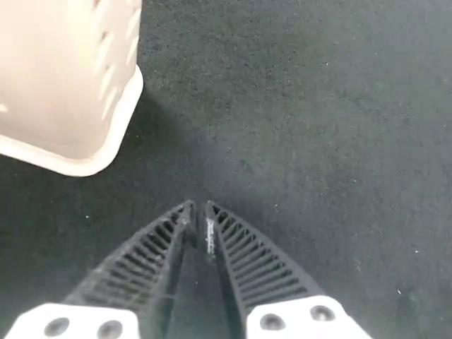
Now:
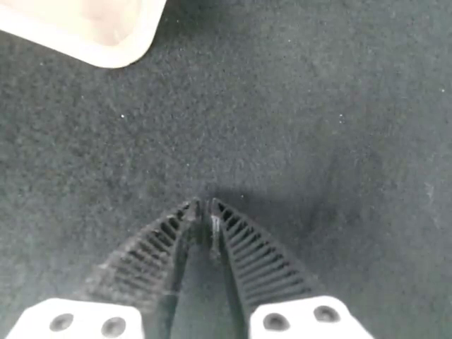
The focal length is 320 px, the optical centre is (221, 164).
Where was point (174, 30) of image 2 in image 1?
[136, 143]
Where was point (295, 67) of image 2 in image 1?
[237, 167]
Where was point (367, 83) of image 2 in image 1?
[297, 177]
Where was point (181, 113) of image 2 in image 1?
[141, 210]
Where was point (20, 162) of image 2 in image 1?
out of view
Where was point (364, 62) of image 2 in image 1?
[292, 160]
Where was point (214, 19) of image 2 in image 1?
[168, 133]
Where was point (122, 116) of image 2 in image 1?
[88, 216]
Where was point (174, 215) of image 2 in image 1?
moved
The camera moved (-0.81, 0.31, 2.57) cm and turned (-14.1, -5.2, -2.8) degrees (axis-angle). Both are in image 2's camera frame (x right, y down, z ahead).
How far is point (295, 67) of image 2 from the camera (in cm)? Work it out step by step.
Match in image 1: (237, 167)
Lens distortion: small
With the camera's turn undone = (237, 167) rotated by (14.1, 5.2, 2.8) degrees = (269, 88)
Shift in x = 269 - 295 = -26 px
Pixels from centre = 269 - 221 = 48 px
Depth = (focal length · move right - pixels from centre · move ahead) / shift = (320 · (-0.81) - 48 · 2.57) / (-26) = (-259.2 - 123.36) / (-26) = -382.56 / (-26) = 14.7 cm
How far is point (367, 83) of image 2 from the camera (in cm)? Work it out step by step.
Match in image 1: (297, 177)
Lens distortion: small
With the camera's turn undone = (297, 177) rotated by (14.1, 5.2, 2.8) degrees = (332, 101)
Shift in x = 332 - 367 = -35 px
Pixels from centre = 332 - 221 = 111 px
Depth = (focal length · move right - pixels from centre · move ahead) / shift = (320 · (-0.81) - 111 · 2.57) / (-35) = (-259.2 - 285.27) / (-35) = -544.47 / (-35) = 15.6 cm
